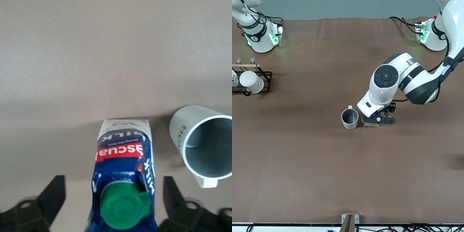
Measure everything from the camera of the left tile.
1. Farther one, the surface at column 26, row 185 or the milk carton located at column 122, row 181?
The surface at column 26, row 185
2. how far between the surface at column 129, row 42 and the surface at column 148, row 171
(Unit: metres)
0.215 m
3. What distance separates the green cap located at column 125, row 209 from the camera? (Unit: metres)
0.125 m
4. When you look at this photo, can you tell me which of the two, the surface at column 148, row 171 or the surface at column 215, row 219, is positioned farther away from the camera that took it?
The surface at column 148, row 171
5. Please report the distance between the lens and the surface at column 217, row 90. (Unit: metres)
0.295 m
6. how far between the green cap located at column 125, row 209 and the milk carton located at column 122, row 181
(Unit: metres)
0.018 m
